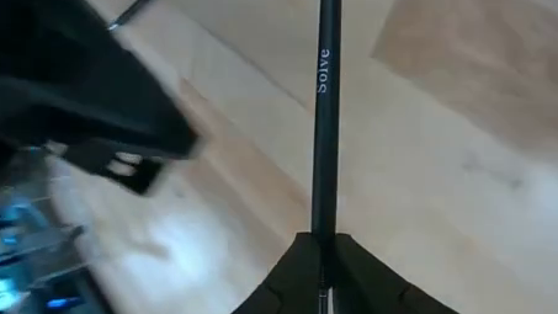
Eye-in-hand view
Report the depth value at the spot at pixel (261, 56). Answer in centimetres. 24.3 centimetres.
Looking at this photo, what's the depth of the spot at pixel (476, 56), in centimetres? 15.6 centimetres.
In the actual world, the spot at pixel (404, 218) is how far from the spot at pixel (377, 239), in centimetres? 2.2 centimetres.
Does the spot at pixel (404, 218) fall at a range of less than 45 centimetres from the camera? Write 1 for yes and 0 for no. 1
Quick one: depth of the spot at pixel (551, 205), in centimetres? 14.5 centimetres.
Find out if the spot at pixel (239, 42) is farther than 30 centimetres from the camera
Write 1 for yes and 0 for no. 0
